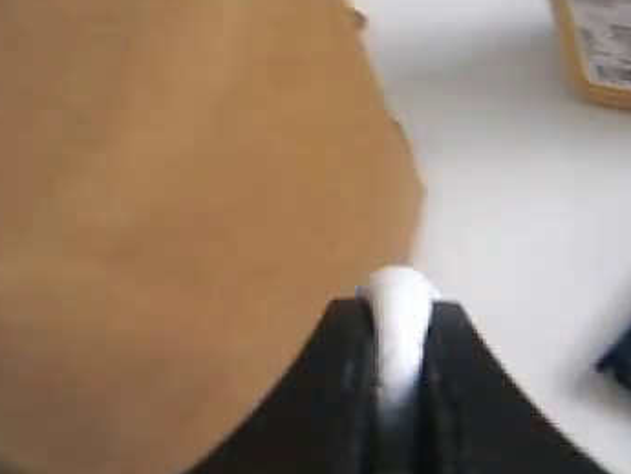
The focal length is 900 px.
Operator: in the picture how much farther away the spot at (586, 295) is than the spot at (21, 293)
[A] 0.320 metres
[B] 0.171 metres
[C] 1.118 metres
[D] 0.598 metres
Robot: [B]
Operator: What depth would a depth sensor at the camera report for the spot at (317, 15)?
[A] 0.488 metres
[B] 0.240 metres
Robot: [B]
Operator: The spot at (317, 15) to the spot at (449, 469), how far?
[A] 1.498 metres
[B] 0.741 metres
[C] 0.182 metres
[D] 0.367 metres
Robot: [C]
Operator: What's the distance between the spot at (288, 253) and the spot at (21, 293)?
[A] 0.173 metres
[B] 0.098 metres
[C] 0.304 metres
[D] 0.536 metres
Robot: [B]
